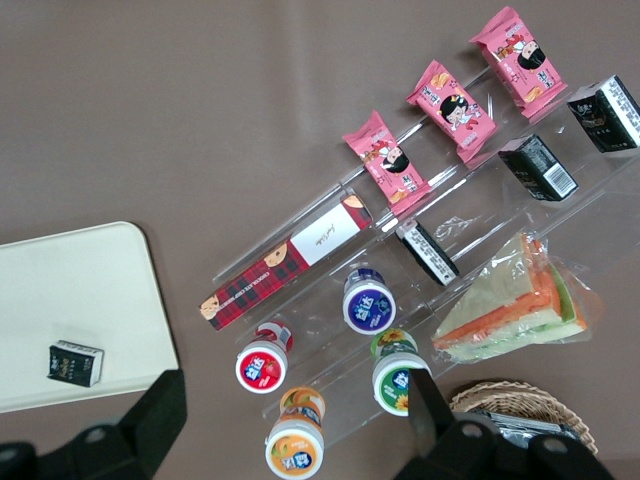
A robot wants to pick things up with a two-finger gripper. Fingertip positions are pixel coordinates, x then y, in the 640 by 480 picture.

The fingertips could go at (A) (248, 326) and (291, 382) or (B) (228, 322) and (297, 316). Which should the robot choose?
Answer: A

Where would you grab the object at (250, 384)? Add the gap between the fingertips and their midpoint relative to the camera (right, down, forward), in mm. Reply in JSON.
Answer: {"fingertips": [[235, 343], [295, 370]], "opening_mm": 77, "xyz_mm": [-68, 135, 446]}

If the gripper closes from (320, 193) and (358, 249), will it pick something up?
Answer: No

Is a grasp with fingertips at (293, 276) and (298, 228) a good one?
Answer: No

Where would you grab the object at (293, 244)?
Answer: [[271, 240], [302, 279]]

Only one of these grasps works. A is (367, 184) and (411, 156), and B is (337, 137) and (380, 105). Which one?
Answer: A

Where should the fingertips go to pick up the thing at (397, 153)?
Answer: [[364, 181], [407, 149]]

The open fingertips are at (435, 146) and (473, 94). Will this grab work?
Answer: Yes

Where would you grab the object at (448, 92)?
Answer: [[435, 147], [467, 86]]

